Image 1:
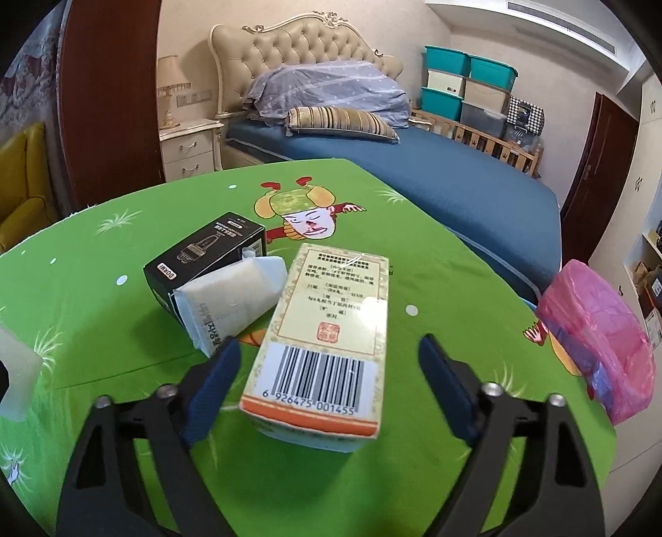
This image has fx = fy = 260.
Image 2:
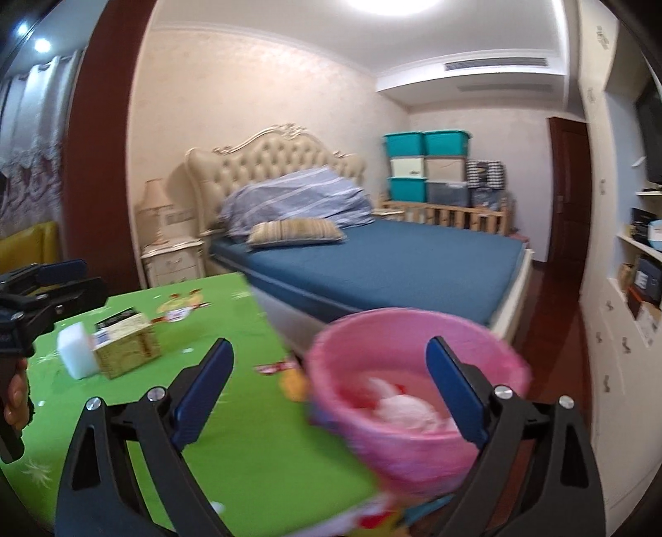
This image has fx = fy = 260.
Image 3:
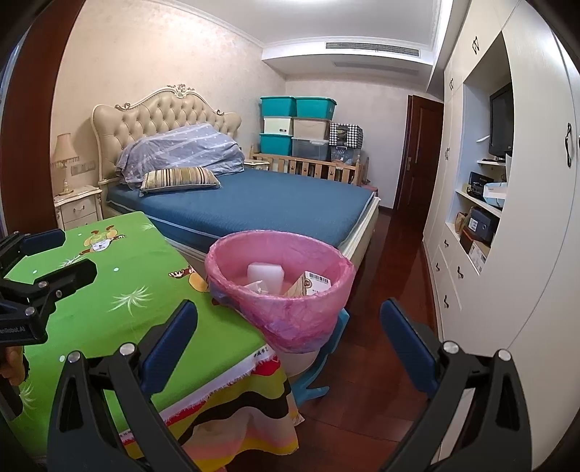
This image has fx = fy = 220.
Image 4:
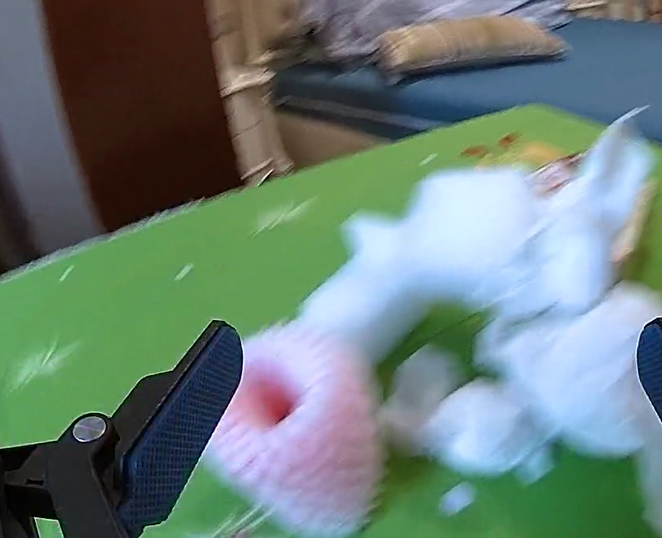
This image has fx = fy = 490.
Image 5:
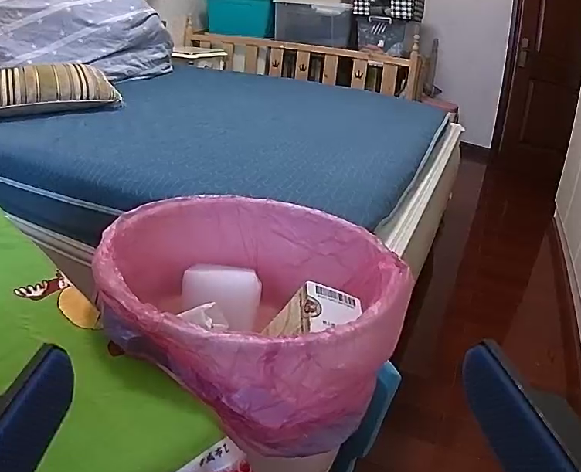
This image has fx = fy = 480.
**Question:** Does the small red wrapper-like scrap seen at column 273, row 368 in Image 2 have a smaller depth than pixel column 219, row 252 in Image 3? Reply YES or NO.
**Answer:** YES

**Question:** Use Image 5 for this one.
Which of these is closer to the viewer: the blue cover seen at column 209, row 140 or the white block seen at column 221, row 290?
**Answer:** the white block

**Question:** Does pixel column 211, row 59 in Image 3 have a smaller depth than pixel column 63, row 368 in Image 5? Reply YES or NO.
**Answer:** NO

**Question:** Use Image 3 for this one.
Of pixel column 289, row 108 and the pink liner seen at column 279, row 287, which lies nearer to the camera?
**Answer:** the pink liner seen at column 279, row 287

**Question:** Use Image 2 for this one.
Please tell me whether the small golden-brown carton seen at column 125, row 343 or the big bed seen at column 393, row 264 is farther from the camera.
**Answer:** the big bed

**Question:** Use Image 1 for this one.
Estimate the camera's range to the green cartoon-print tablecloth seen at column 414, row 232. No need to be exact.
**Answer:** roughly 10 inches

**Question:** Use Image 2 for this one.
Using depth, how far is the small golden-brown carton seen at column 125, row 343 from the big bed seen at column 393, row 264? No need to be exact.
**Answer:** roughly 38 inches

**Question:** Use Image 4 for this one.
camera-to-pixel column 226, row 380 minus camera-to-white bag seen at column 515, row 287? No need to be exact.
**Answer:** roughly -4 inches

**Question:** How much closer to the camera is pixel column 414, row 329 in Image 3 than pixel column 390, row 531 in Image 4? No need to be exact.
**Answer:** 4 inches

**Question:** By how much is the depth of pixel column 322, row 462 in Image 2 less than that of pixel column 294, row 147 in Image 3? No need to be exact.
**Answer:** 120 inches

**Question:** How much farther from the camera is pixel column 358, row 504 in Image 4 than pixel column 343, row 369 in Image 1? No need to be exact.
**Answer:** 4 inches

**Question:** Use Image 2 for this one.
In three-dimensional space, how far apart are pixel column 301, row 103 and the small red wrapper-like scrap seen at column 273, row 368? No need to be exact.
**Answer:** roughly 111 inches

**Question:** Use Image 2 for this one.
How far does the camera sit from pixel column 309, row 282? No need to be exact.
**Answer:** roughly 39 inches

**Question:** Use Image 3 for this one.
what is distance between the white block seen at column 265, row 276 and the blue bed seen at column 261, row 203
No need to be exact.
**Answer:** roughly 32 inches

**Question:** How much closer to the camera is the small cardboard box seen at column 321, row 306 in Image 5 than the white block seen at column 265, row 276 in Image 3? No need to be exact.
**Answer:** 3 inches

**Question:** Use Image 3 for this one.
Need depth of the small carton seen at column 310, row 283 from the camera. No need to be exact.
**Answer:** roughly 13 inches

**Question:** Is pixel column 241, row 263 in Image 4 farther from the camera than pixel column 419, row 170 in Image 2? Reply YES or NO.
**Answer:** NO

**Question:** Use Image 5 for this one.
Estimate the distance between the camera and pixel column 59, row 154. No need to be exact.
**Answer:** roughly 39 inches

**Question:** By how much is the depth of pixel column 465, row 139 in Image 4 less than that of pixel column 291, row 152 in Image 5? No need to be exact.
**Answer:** 24 inches

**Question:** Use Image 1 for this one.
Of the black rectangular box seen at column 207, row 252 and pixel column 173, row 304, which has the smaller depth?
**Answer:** pixel column 173, row 304

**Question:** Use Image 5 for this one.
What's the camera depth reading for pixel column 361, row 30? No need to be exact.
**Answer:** roughly 118 inches

